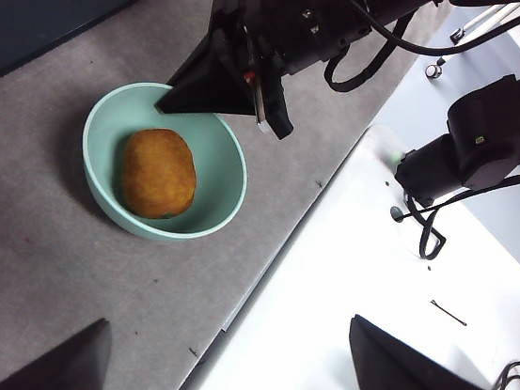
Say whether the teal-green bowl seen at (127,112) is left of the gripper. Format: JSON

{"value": true}

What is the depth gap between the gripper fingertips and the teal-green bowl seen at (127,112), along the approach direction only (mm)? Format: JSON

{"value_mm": 222}

